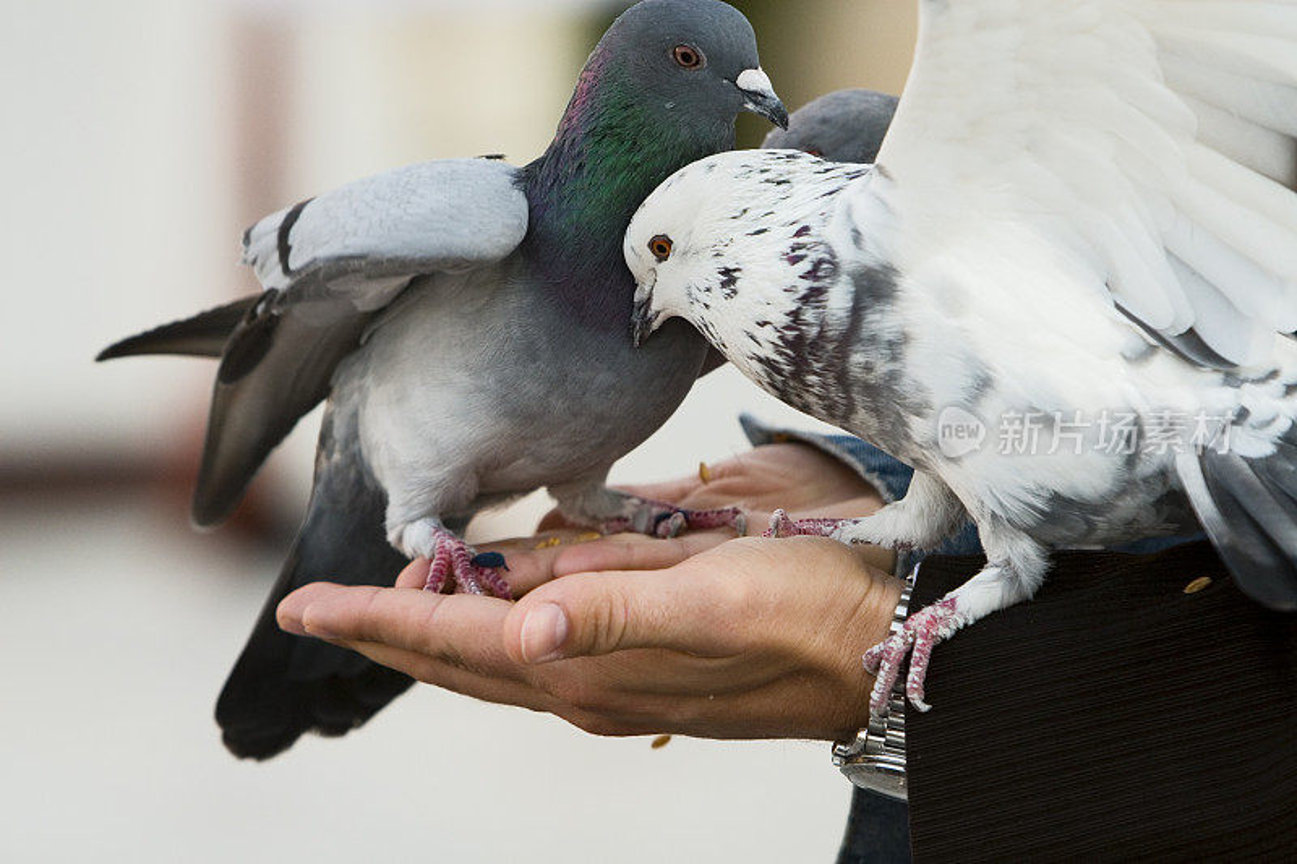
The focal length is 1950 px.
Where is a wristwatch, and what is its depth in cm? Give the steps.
Position in the image: (881, 731)
Opposite edges: (869, 790), (916, 566)
Span in the image = √((916 - 869)² + (790 - 566)²) = 229 px
Physical span ≈ 6.8 cm
Depth = focal length · physical span / span in the image = 1950 · 6.8 / 229 = 57.9 cm
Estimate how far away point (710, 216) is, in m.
0.589
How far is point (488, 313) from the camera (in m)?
0.677
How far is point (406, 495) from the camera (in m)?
0.703
